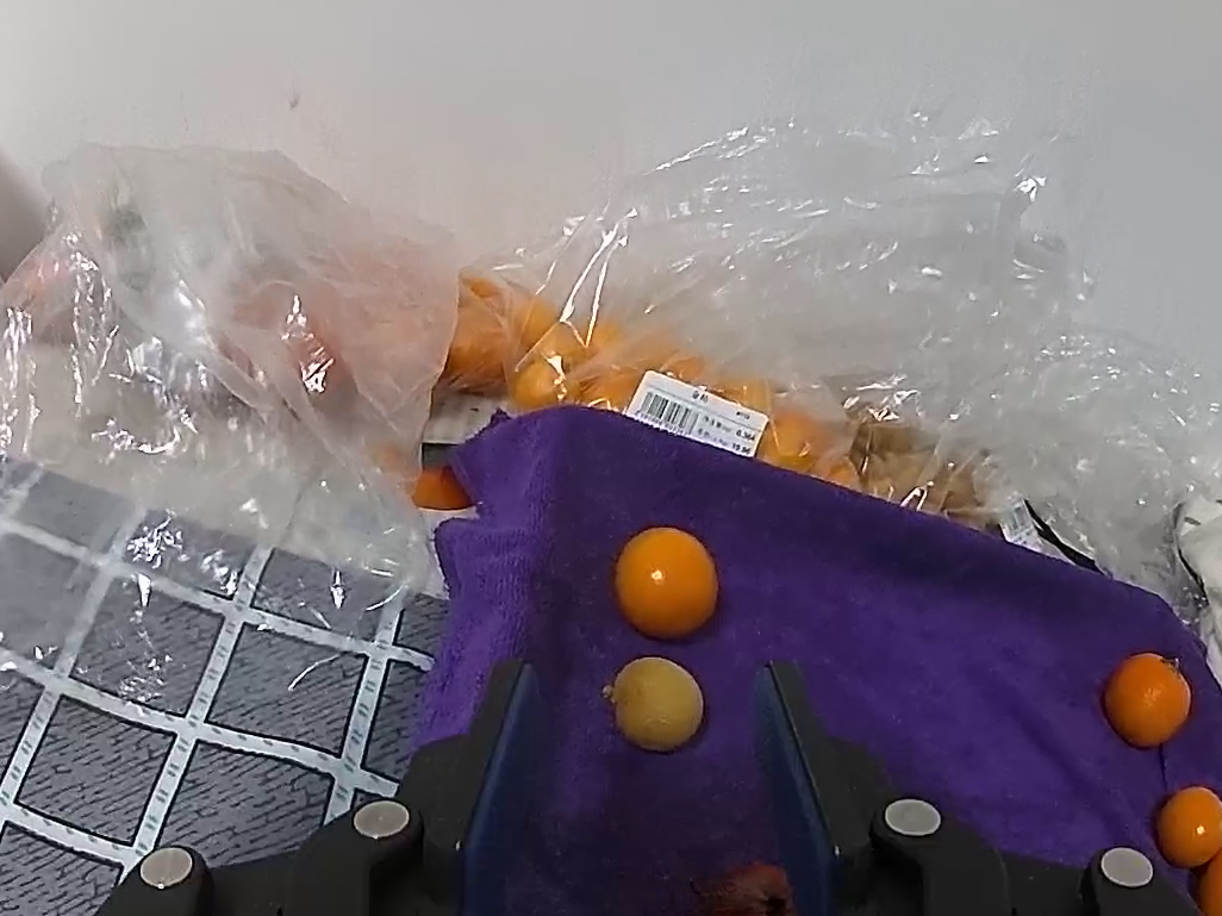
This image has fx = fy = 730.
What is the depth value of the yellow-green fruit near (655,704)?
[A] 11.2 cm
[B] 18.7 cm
[B] 18.7 cm
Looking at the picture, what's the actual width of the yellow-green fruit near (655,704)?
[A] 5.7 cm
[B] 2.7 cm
[B] 2.7 cm
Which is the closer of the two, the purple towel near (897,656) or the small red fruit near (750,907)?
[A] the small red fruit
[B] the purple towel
[A] the small red fruit
